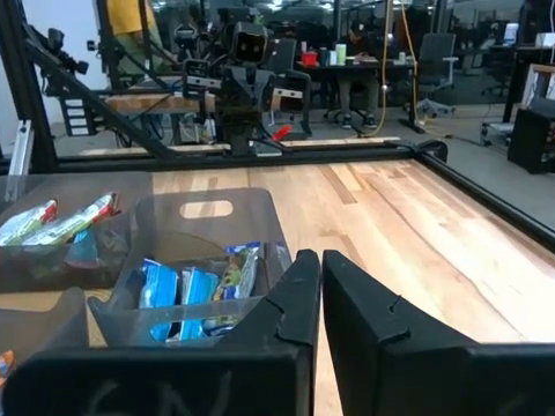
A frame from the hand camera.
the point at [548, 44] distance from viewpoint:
135.1 in
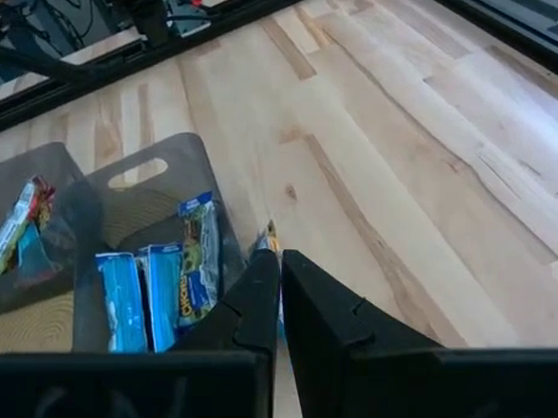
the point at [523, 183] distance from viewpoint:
13.0 in
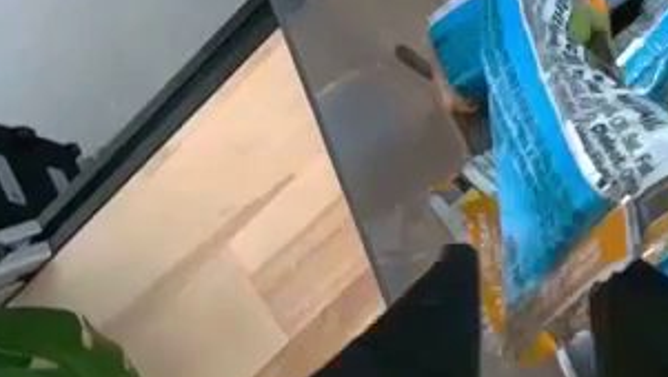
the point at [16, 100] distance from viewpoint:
67.9 in
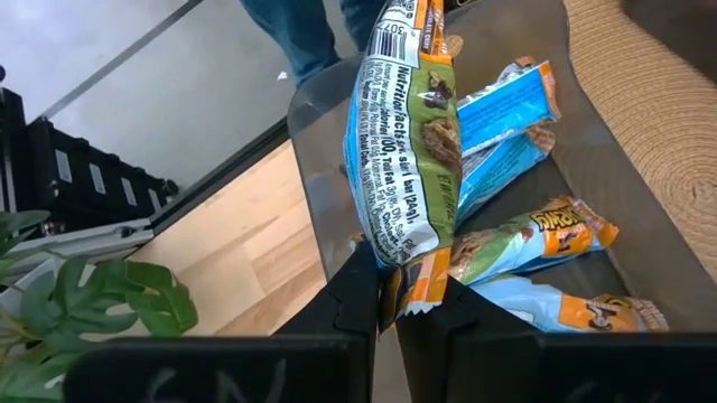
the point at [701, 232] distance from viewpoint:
7.4 in
